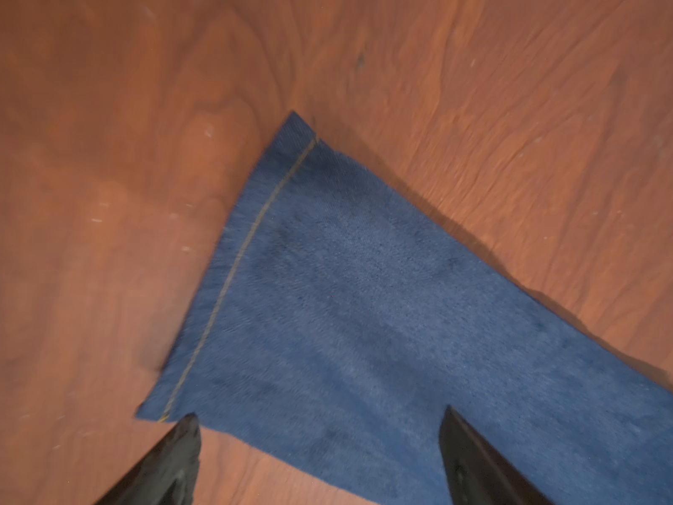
Along the gripper's pointing direction, the jeans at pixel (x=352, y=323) lie ahead of the fingertips by 71mm.
Measured left/right from the fingertips, the jeans sit 20mm right.
